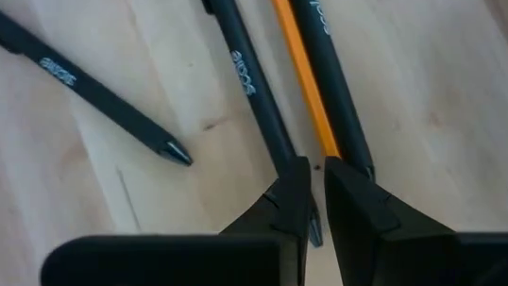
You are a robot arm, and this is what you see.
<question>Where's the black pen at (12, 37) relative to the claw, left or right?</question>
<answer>Hmm, left.</answer>
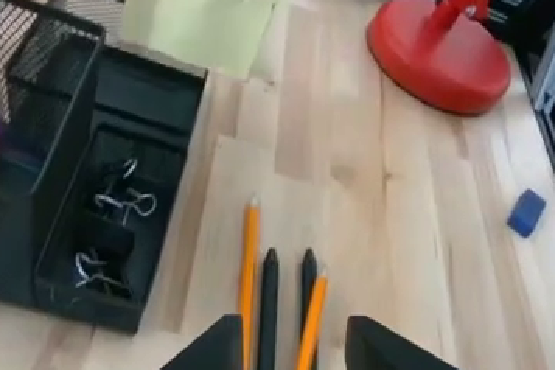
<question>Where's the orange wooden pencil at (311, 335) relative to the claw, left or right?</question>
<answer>Hmm, right.</answer>
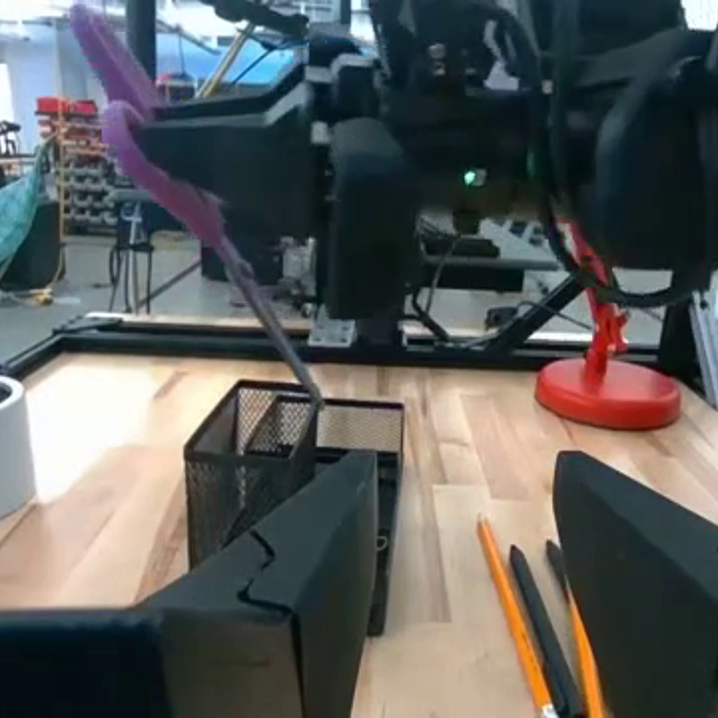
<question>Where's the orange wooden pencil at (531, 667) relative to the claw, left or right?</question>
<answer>Hmm, right.</answer>
